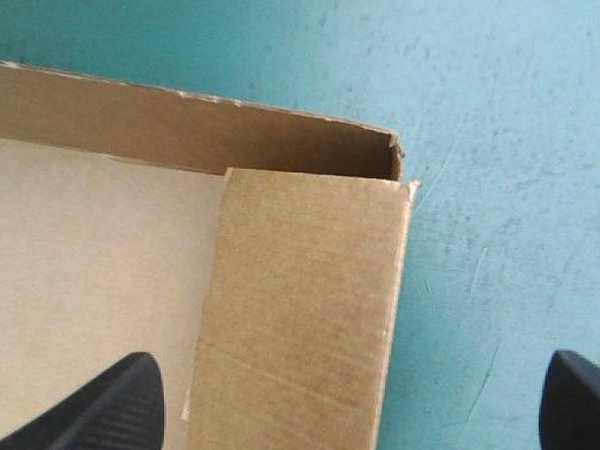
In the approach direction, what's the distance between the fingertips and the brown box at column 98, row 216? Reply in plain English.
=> The brown box: 20.9 centimeters.
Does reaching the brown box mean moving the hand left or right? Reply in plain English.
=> Left, judging by the image.
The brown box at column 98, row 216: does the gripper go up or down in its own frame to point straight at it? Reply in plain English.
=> Shift down.
